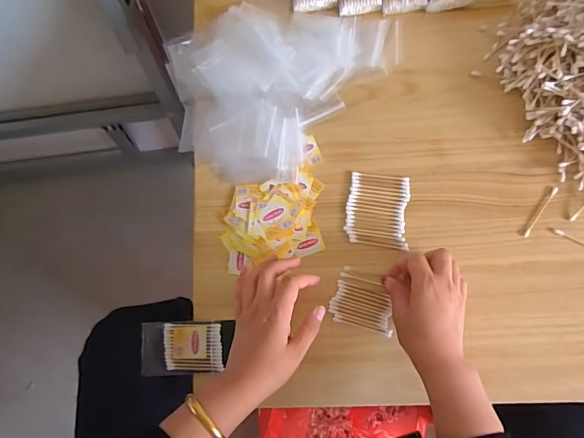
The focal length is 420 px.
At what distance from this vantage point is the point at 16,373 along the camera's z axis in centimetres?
109.6

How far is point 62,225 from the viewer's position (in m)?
1.142

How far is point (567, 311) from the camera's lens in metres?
0.463

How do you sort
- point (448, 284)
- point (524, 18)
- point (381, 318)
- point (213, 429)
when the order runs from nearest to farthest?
point (213, 429) < point (448, 284) < point (381, 318) < point (524, 18)

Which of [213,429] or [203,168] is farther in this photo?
[203,168]

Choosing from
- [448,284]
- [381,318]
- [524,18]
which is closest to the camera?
[448,284]

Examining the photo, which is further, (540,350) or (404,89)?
(404,89)

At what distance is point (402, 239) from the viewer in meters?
0.507

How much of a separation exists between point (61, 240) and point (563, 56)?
1166 mm

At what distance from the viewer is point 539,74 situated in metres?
0.507

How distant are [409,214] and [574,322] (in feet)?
0.736

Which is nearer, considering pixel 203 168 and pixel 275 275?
pixel 275 275

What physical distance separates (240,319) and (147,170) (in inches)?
30.74

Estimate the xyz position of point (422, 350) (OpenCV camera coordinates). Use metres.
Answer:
(0.133, 0.133, 0.403)

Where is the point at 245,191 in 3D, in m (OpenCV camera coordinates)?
(-0.059, -0.032, 0.550)

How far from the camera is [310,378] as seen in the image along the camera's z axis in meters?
0.480

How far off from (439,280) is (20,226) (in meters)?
1.111

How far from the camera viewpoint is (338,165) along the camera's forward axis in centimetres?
54.3

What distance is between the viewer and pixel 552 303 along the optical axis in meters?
0.467

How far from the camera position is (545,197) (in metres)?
0.501

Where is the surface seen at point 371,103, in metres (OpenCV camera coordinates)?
(0.104, -0.146, 0.563)

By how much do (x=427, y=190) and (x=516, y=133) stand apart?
0.434 feet

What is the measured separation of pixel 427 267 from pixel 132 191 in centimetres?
92.3
